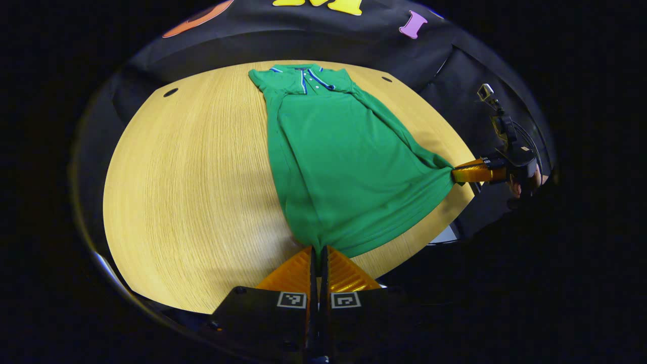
### Give the 3D distance separating the wooden table at (192, 192) and the surface at (363, 189). Answer in mm. Just the number.
231

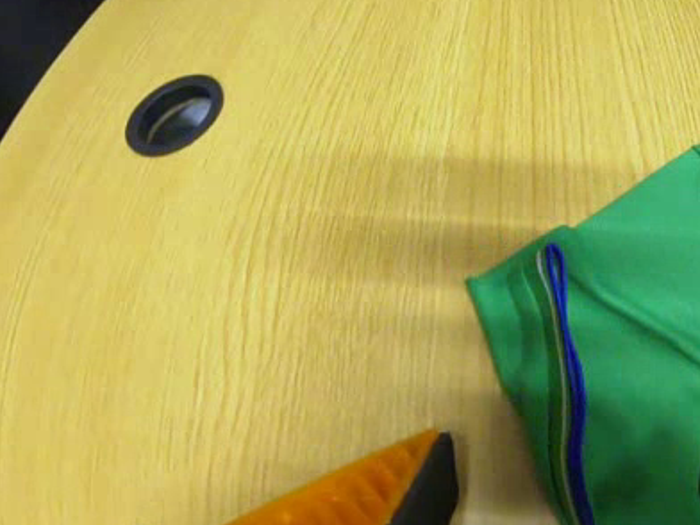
### Give the 3D distance separating the surface at (422, 365) and the surface at (481, 415). Answer in mm. Just the number.
25

